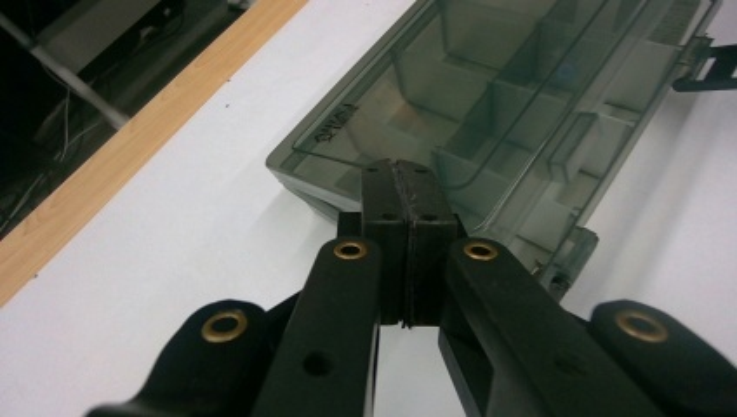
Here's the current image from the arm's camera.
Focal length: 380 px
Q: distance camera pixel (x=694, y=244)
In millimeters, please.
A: Approx. 164 mm.
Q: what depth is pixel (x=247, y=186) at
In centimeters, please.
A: Approx. 25.0 cm.
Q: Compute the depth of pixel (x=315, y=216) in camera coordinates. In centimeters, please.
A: Approx. 22.4 cm.
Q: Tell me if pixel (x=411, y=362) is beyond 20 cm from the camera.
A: No.
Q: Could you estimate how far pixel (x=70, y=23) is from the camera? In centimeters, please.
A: Approx. 125.4 cm.
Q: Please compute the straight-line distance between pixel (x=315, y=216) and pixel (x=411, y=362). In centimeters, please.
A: Approx. 9.9 cm.
